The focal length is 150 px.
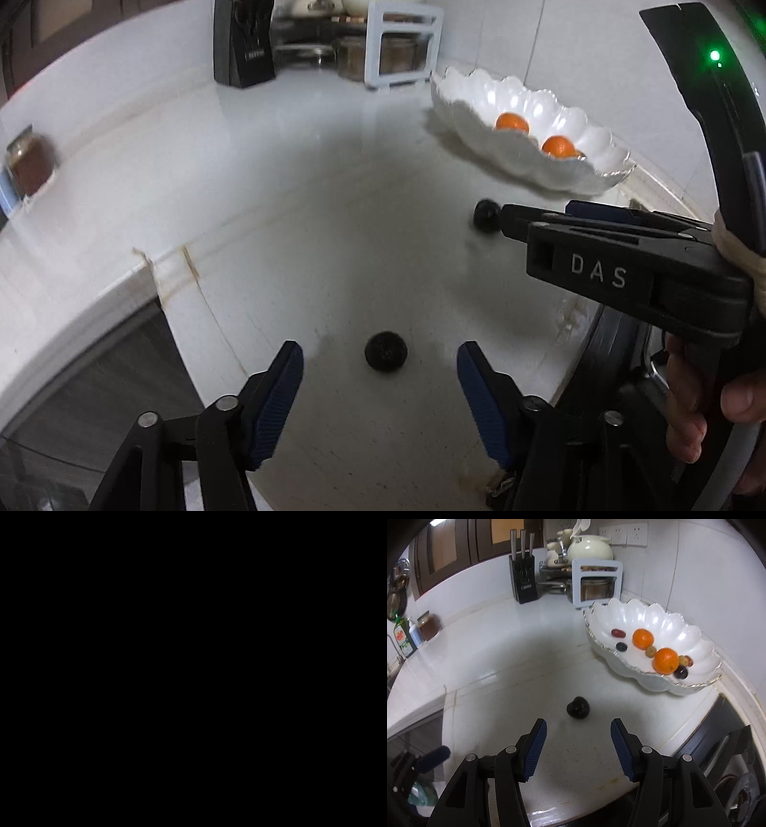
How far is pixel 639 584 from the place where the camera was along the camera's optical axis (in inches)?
14.47

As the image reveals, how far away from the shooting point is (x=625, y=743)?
0.270 ft

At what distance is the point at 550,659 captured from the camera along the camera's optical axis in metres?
0.266

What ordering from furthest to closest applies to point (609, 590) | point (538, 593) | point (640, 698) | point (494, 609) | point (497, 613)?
point (538, 593), point (494, 609), point (497, 613), point (609, 590), point (640, 698)

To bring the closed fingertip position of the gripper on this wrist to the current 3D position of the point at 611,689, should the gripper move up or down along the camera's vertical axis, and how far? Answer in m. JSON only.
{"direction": "up", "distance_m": 0.025}

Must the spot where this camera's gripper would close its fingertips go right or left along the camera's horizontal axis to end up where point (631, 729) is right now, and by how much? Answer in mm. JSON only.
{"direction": "right", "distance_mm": 69}

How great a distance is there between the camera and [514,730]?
0.573ft

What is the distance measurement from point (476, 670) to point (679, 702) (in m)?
0.385

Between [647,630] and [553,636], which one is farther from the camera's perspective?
[553,636]

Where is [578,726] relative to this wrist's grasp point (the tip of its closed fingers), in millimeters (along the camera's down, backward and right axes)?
(20, -51, -2)

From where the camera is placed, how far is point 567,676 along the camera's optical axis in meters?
0.238

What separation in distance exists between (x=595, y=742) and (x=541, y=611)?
1.401 ft

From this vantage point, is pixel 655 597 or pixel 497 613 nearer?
pixel 655 597

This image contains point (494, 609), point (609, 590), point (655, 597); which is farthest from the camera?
point (494, 609)

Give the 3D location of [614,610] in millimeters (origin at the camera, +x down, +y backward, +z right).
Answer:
(-166, -307, 84)

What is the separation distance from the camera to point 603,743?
0.164 meters

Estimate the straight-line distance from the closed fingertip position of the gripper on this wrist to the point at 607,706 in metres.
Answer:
0.080

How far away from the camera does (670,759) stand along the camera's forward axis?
65 mm

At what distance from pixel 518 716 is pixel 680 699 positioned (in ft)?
0.840

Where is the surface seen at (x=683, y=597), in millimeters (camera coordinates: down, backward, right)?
(-219, -257, 273)

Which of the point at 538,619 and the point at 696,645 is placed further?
the point at 538,619

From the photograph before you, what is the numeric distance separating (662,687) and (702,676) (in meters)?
0.119

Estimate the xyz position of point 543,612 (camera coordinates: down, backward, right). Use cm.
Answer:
(-22.4, -42.5, -11.3)

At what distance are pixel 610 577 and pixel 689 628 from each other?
0.980 ft

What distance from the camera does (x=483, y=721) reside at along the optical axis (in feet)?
0.589

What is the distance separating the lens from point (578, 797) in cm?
12.2

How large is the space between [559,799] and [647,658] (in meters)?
0.267
